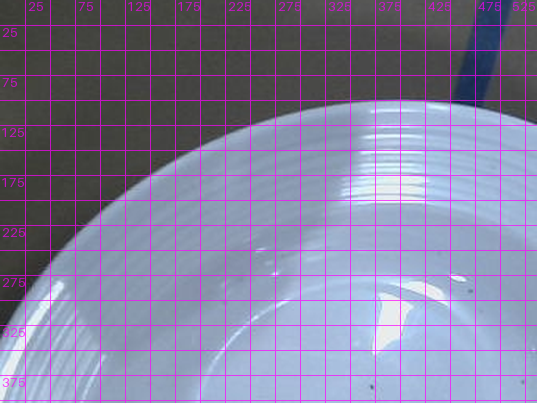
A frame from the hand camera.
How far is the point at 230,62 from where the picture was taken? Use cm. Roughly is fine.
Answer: 21
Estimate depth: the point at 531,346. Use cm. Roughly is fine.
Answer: 23
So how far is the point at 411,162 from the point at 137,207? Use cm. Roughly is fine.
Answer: 7
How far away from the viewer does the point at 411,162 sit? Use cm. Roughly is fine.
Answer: 20
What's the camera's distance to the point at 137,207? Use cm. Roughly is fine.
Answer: 20
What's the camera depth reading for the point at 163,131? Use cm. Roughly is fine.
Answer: 22
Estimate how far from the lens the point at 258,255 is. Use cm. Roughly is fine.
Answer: 21
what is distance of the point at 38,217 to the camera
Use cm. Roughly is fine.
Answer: 22
